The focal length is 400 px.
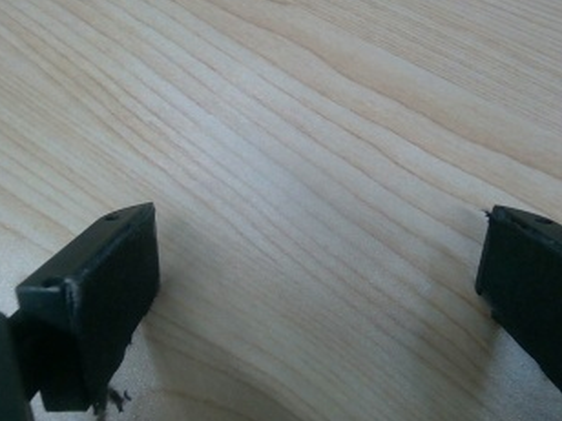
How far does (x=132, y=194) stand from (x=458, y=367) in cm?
9.7

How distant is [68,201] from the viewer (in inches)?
4.45

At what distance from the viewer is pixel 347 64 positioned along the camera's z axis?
5.42 inches

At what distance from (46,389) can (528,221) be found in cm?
9.1

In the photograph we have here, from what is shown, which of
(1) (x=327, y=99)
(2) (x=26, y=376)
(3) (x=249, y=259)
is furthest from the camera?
(1) (x=327, y=99)

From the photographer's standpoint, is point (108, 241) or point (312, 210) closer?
point (108, 241)

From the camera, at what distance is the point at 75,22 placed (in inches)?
5.79

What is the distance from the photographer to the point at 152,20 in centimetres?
14.8

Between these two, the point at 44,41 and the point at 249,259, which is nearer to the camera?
the point at 249,259

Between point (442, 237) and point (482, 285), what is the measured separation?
0.02m

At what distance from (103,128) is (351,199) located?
0.08 meters

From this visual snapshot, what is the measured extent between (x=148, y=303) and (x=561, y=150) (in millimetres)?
127

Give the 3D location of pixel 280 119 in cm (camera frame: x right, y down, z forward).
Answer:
(0.0, -2.9, 12.6)

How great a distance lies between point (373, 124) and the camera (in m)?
0.13

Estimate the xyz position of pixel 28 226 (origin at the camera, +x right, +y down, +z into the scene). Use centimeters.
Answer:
(-7.0, 0.5, 10.9)

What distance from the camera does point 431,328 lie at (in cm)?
9.8

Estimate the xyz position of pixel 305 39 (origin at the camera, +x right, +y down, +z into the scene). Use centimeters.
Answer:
(0.9, -6.2, 14.3)

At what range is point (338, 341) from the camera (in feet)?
0.32

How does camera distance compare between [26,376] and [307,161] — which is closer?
[26,376]

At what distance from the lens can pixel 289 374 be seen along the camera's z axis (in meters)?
0.09

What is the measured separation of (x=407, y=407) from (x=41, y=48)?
0.534ft

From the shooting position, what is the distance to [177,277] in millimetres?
103

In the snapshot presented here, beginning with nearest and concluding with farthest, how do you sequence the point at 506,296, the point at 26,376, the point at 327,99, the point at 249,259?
the point at 26,376 < the point at 506,296 < the point at 249,259 < the point at 327,99
